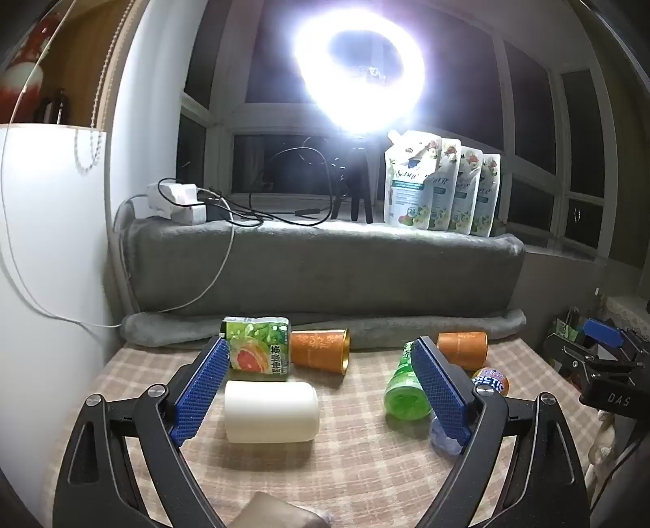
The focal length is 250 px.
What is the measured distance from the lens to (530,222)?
1251 mm

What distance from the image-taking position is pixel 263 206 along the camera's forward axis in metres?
1.130

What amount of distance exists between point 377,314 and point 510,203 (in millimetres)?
1399

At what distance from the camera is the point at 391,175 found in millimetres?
523

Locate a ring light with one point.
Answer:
[356,72]

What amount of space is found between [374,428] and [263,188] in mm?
1102

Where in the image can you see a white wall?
[49,263]

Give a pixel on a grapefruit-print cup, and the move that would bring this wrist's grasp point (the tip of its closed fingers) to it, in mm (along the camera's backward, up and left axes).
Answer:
(258,349), offset (-182, -69, 82)

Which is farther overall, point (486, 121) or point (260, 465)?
point (486, 121)

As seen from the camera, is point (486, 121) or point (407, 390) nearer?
point (407, 390)

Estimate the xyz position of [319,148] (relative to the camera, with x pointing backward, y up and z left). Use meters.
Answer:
(-1.074, 0.573, 0.006)

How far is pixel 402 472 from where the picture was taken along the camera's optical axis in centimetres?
19.7

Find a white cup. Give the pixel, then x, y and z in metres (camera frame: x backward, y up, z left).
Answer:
(271, 412), at (-0.217, -0.140, 0.049)

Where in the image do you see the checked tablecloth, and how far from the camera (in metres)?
(345,467), 0.210 metres

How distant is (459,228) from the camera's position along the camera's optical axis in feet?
1.786

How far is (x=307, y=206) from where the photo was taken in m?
1.146

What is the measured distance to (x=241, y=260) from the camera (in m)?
0.398

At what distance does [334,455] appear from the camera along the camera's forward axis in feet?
0.744

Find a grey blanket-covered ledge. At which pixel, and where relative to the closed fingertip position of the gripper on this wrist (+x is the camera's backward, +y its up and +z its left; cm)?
(325, 263), offset (-28.2, 4.6, -0.8)

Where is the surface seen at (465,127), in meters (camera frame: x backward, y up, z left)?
(-1.072, 0.811, -0.821)

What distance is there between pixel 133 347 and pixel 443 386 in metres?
0.477

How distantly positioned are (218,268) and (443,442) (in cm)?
41.5

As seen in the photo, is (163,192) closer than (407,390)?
No
